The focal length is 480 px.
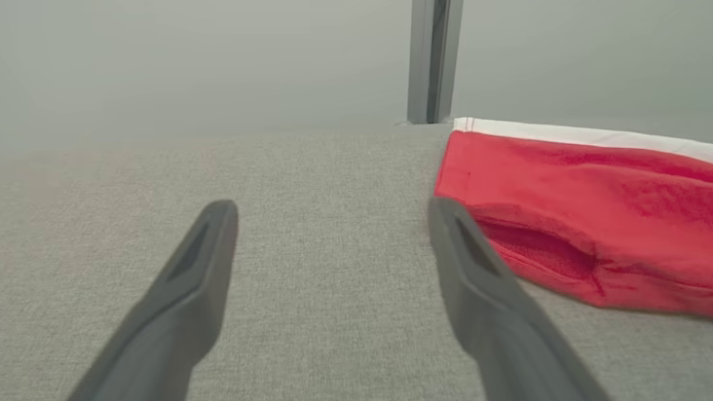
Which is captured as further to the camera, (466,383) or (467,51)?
(467,51)

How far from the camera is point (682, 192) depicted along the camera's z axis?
268mm

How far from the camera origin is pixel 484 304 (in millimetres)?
78

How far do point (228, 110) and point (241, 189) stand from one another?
396 millimetres

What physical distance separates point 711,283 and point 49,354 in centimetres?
31.2

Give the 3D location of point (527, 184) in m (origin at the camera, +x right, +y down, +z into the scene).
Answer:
(0.110, -0.010, 0.317)

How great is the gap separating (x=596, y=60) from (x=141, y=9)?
2.131 feet

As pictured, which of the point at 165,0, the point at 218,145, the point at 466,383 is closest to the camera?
the point at 466,383

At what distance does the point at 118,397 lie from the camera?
6.1 centimetres

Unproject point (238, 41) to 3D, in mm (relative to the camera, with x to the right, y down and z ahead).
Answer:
(-165, -220, 647)

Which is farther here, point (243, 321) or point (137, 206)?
point (137, 206)

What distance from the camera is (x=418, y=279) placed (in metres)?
0.264

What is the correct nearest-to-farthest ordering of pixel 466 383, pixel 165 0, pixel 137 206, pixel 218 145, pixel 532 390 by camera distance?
pixel 532 390 → pixel 466 383 → pixel 137 206 → pixel 218 145 → pixel 165 0

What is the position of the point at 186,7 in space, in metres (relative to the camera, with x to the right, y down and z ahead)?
(-0.228, -0.257, 0.613)

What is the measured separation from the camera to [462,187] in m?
0.314

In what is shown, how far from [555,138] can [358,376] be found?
0.813ft

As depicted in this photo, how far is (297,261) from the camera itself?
0.919 ft

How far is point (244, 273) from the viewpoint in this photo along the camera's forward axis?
10.75 inches

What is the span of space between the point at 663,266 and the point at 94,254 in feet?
1.013

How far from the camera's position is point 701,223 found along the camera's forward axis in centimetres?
25.8

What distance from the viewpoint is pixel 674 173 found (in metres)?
0.306

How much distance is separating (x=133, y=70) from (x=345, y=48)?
0.993 feet

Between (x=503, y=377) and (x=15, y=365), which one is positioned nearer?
(x=503, y=377)
